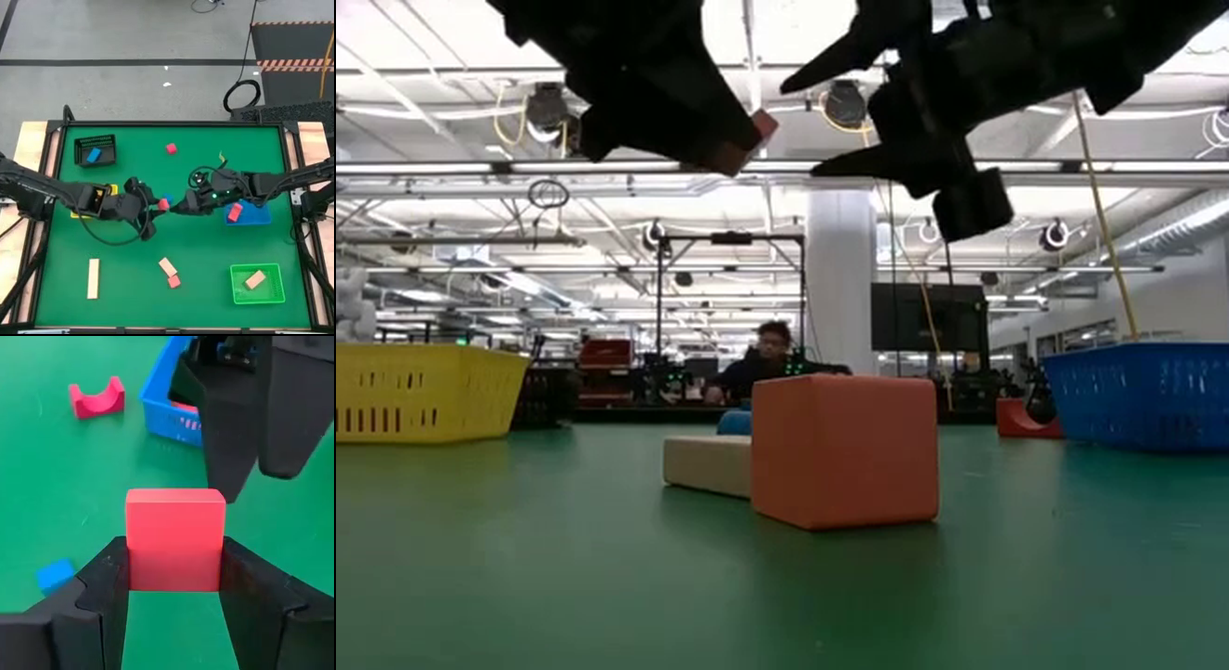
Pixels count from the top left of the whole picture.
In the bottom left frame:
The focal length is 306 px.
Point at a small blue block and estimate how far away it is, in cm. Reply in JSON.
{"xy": [55, 577], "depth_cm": 24.9}
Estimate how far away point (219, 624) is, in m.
0.253
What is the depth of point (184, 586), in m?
0.100
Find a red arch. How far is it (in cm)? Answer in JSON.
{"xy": [96, 399], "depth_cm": 37.4}
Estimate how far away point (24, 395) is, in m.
0.384
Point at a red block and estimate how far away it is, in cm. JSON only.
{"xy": [176, 533], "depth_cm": 9.5}
